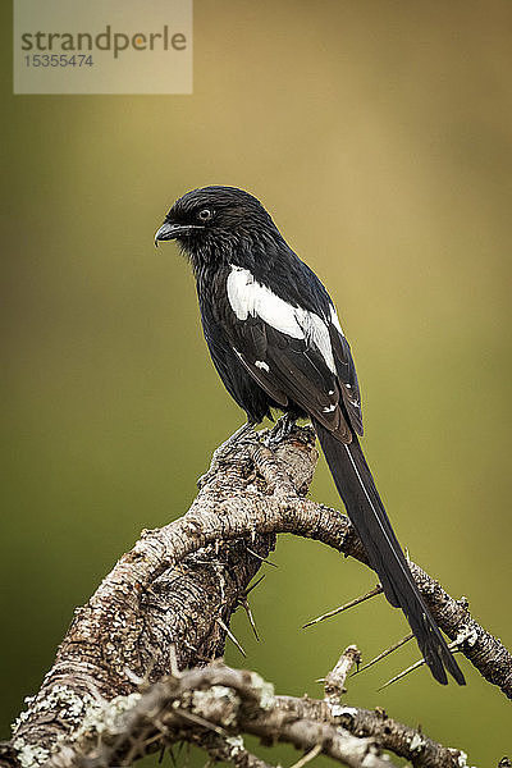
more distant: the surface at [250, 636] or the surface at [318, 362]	The surface at [250, 636]
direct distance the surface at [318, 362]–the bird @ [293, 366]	14 mm
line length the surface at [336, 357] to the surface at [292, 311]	38 mm
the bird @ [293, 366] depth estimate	736 mm
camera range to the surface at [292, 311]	761 mm
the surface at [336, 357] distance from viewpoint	750 mm
